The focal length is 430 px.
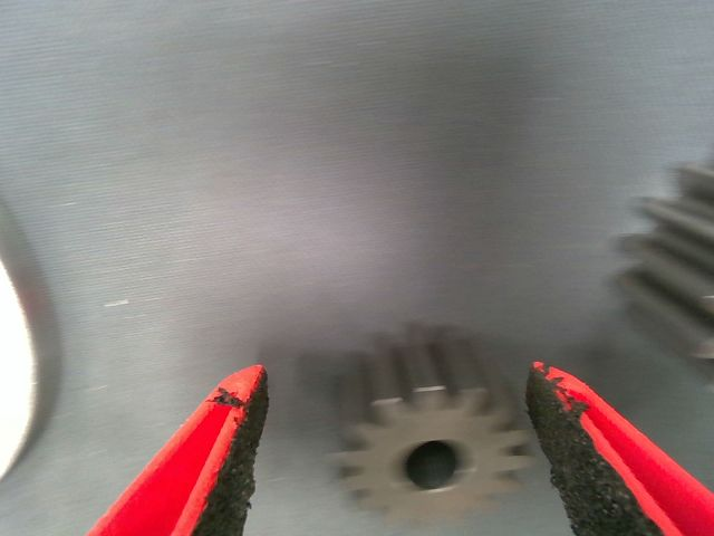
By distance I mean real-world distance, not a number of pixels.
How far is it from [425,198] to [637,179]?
0.157 feet

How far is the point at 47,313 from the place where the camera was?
96mm

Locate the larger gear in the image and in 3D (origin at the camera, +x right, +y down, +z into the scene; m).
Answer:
(674, 280), at (0.063, 0.004, 0.087)

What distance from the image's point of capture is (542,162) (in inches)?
3.58

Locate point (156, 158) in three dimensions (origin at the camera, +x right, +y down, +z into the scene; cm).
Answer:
(-4.1, -2.1, 8.5)

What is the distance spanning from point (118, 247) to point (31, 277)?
0.066 feet

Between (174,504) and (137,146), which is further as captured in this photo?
(137,146)

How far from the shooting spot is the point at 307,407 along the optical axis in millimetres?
113

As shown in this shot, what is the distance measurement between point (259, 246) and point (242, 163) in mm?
18

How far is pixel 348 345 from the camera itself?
10.6 centimetres

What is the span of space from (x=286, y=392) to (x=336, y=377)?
14mm

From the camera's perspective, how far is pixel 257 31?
0.254ft

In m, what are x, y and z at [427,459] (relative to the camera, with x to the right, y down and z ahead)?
(0.015, 0.045, 0.097)

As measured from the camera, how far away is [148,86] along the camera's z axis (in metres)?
0.08

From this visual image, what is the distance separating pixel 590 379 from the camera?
0.12 meters

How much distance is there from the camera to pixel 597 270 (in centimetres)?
10.3

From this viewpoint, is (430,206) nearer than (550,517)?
Yes

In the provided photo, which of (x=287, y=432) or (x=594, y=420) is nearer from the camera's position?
(x=594, y=420)
